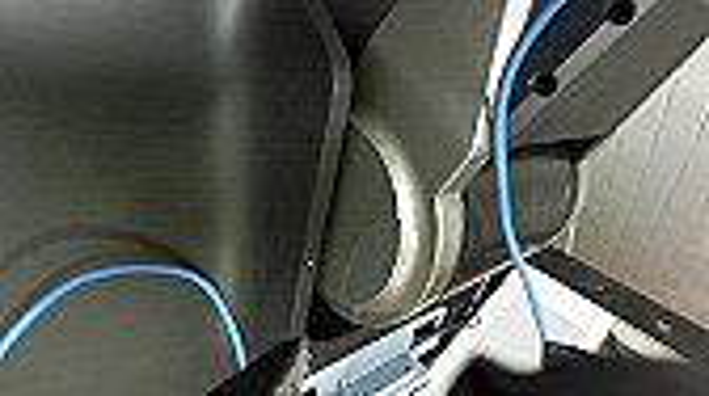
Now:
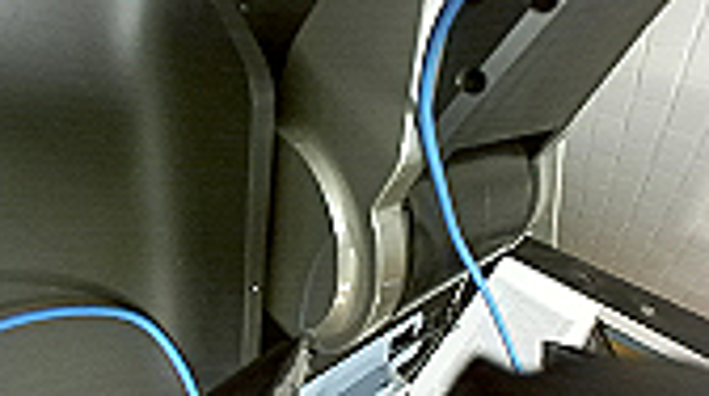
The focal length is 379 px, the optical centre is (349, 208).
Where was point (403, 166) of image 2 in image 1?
[473, 155]
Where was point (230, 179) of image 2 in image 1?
[302, 159]
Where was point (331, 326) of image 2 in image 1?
[383, 301]
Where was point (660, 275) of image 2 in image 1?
[677, 293]
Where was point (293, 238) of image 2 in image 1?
[353, 218]
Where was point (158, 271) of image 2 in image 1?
[224, 240]
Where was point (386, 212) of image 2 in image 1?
[448, 199]
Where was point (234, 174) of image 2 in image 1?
[306, 155]
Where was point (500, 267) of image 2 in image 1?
[515, 272]
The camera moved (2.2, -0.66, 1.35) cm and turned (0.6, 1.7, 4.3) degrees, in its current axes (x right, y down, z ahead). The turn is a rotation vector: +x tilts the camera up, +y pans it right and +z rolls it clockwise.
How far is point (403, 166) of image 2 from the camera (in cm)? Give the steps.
Match in image 1: (473, 155)
Lens distortion: small
Without the rotation = (473, 155) rotated by (-0.6, -1.7, -4.3) degrees = (456, 151)
Shift in x = 456 - 403 = 53 px
Pixels from centre = 456 - 349 = 107 px
Depth = (focal length · move right - pixels from centre · move ahead) / shift = (379 · 2.2 - 107 · 1.35) / 53 = (833.8 - 144.45) / 53 = 689.35 / 53 = 13.0 cm
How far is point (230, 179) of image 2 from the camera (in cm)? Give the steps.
Match in image 1: (302, 159)
Lens distortion: small
Without the rotation = (302, 159) rotated by (-0.6, -1.7, -4.3) degrees = (287, 167)
Shift in x = 287 - 230 = 57 px
Pixels from centre = 287 - 349 = -62 px
Depth = (focal length · move right - pixels from centre · move ahead) / shift = (379 · 2.2 - (-62) · 1.35) / 57 = (833.8 - (-83.7)) / 57 = 917.5 / 57 = 16.1 cm
